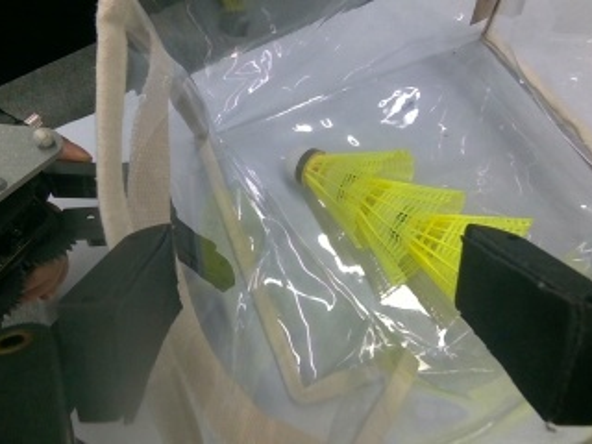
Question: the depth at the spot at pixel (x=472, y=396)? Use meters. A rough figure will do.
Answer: 0.23 m.

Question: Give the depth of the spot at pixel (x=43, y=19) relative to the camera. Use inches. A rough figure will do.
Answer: 42 in.

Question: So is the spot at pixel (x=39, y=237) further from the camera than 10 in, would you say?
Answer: No.

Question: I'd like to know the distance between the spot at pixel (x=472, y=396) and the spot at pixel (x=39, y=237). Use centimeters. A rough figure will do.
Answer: 23 cm.

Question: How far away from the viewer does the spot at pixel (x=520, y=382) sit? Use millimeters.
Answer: 81 mm.

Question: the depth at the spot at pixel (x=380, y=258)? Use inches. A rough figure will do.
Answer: 10 in.

